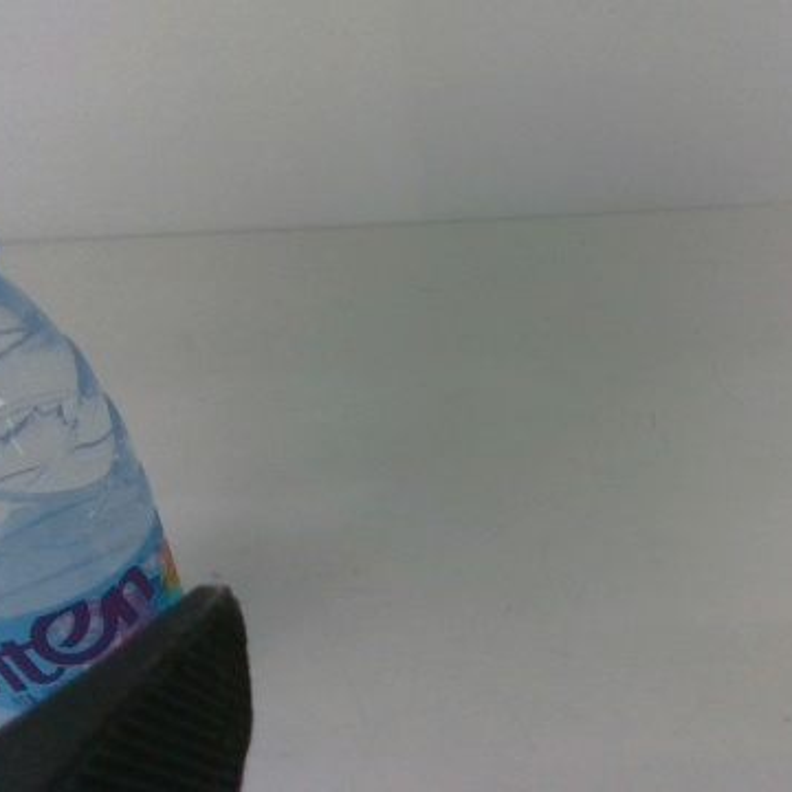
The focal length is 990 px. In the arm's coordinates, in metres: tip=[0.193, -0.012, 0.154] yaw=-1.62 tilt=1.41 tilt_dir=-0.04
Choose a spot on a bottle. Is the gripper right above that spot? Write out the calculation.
Bottle: at (16, 487)
Where the gripper would land: below the image
Offset right in the image ≈ -0.130 m
Offset up in the image ≈ 0.118 m
Image right, in the arm's axes = (cos(yaw), sin(yaw)) = (cos(-1.62), sin(-1.62)) = (-0.049, -0.999)
Image up, in the arm's axes = (-sin(yaw), cos(yaw)) = (0.999, -0.049)
Move = offset right · image right + offset up · image up = -0.130 · (-0.049, -0.999) + 0.118 · (0.999, -0.049) = (0.124, 0.124) m
New position = tip + move = (0.193, -0.012) + (0.124, 0.124) = (0.317, 0.112) m
Length of the move = √(0.124² + 0.124²) = 0.175 m
Lined up (within 0.02 m)? 0.175 ≥ 0.02, so no
